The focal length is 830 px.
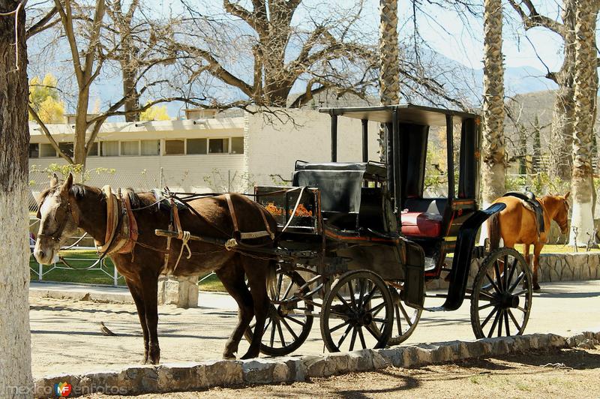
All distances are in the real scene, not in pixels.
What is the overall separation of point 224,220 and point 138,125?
107 feet

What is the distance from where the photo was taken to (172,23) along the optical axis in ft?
76.4

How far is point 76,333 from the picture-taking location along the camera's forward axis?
36.7 ft

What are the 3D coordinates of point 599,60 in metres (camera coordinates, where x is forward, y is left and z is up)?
(29.80, -10.77, 5.00)

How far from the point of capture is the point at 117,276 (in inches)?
677

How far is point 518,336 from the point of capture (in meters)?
9.84

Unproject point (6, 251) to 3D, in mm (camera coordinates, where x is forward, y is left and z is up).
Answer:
(5648, 2000, -355)

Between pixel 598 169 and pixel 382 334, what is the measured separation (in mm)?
33260

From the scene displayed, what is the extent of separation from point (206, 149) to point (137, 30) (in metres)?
15.5

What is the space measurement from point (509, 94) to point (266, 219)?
57.5 ft

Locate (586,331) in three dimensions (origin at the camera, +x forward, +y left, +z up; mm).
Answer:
(10453, -3617, -1669)

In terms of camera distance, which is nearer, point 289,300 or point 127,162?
point 289,300

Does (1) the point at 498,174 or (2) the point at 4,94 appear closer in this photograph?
(2) the point at 4,94

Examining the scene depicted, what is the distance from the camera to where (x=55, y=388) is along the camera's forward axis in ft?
20.9

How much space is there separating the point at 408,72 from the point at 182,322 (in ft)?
42.7

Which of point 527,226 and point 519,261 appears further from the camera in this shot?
point 527,226

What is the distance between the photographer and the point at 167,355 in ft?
30.3

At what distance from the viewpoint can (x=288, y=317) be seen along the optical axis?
32.6 ft

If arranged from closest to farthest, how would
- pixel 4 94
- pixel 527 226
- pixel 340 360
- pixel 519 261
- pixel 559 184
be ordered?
pixel 4 94 < pixel 340 360 < pixel 519 261 < pixel 527 226 < pixel 559 184

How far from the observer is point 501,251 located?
10.4 metres

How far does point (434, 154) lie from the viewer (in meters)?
63.4

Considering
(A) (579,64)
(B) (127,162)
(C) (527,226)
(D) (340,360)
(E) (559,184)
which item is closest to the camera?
(D) (340,360)

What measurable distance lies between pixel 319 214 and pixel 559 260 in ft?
41.2
